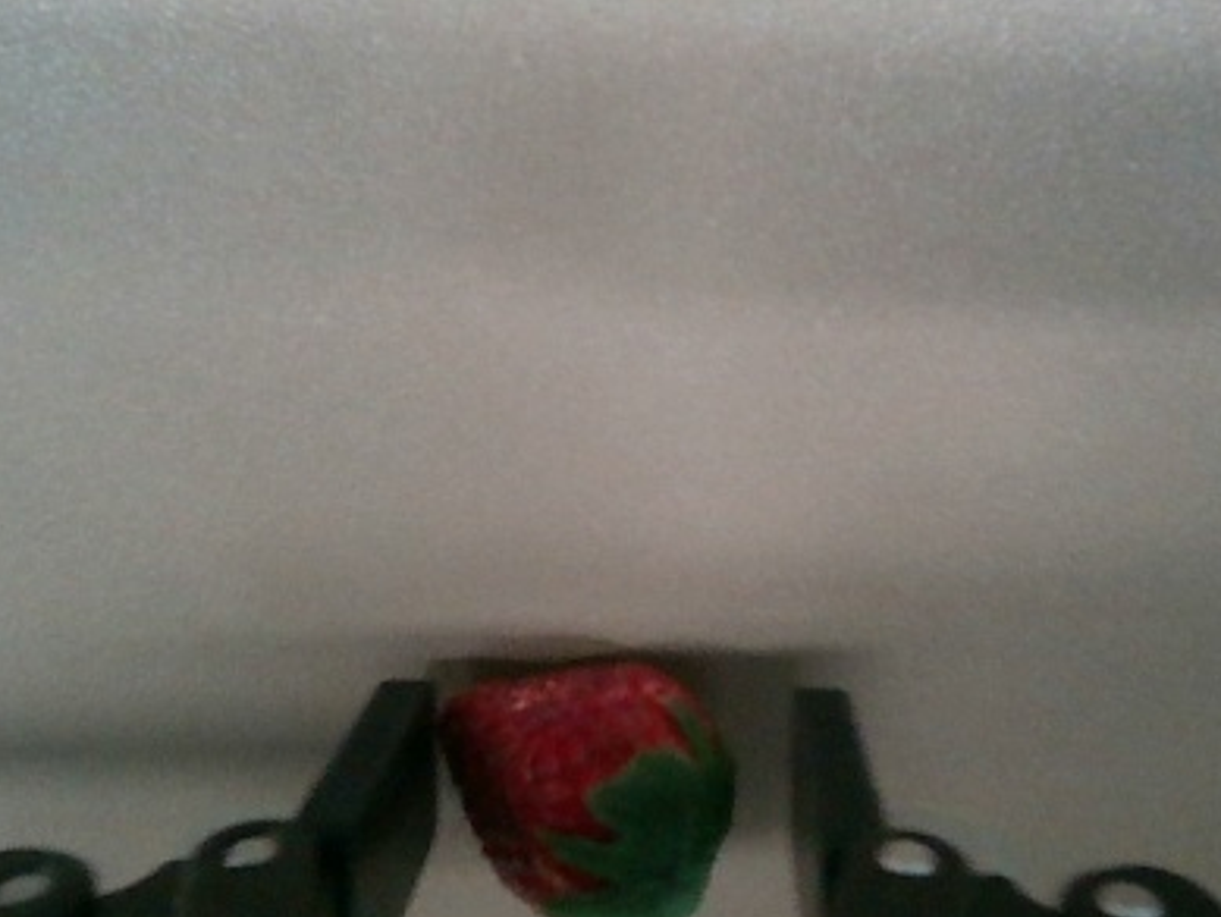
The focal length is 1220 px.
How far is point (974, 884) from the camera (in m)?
0.114
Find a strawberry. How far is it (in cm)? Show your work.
Position in the image: (588, 792)
Edge pixels: (467, 823), (734, 779)
Size in pixels = sqrt((734 - 467)^2 + (823 - 779)^2) = 271 px
True size ≈ 3.2 cm
Depth = focal length * true size / size in pixels = 1220 * 3.2 / 271 = 14.4 cm
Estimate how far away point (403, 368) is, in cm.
14.7
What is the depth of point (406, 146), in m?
0.140
